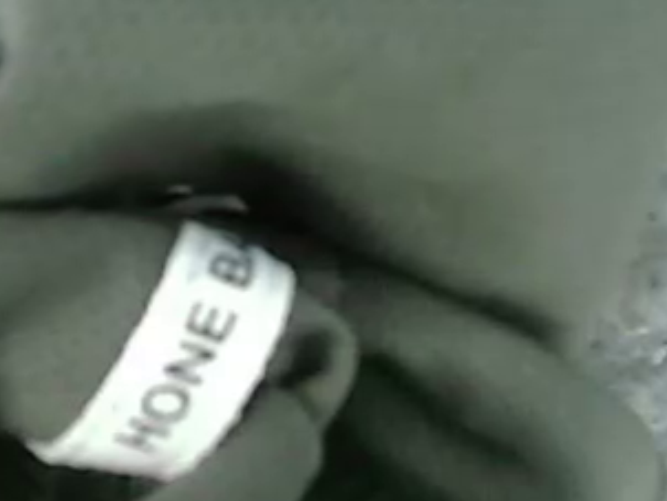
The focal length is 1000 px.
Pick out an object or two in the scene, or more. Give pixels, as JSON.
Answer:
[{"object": "white label", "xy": [188, 369]}]

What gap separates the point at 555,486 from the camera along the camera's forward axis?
0.108 metres

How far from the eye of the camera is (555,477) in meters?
0.108

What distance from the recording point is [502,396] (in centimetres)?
10.6

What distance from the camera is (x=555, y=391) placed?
10.7cm
